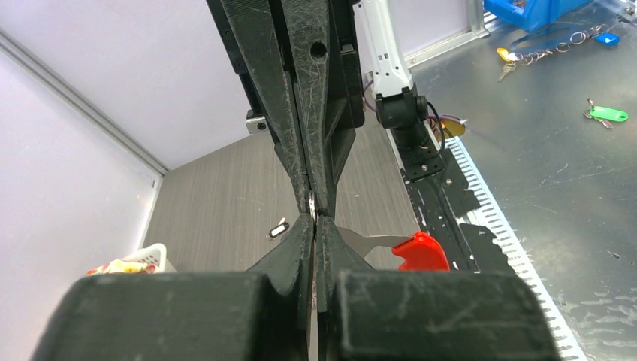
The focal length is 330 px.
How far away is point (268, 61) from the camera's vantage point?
0.156 meters

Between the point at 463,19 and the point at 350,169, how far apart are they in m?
0.488

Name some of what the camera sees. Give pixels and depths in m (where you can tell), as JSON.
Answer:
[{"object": "key chain", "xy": [556, 52]}, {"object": "green tag", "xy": [607, 114], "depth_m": 0.529}, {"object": "keyring", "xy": [311, 204]}, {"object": "small black-headed key", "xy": [279, 228]}]

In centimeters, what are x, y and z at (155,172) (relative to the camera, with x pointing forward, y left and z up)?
(105.5, 53.0, 3.2)

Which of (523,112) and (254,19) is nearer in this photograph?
(254,19)

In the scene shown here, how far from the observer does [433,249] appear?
0.523ft

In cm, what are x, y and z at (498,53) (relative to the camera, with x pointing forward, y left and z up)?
(71.6, -40.1, 28.8)

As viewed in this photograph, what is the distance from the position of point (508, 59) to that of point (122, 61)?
0.914 meters

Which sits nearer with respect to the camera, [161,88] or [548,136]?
[548,136]

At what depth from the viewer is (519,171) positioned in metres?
0.542

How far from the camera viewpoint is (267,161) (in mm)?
859

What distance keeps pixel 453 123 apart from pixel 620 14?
388mm

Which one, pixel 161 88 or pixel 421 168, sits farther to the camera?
pixel 161 88

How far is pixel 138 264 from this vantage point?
678 mm

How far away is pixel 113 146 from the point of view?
3.087 feet

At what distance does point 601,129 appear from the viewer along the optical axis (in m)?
0.523

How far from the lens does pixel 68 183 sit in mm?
778

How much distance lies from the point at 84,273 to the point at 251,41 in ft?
2.699
